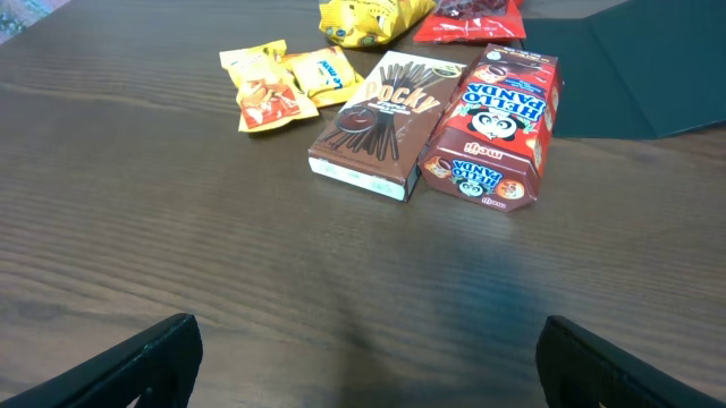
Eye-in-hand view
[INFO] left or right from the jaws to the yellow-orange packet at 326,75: Left
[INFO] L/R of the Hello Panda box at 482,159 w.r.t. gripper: Right
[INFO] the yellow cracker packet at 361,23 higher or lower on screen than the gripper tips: Higher
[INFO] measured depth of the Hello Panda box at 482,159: 23.5cm
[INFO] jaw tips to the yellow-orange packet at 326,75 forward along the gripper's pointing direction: 27.1cm
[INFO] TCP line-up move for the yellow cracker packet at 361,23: 0.4cm to the left, 7.3cm up
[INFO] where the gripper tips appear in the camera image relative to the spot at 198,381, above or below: Above
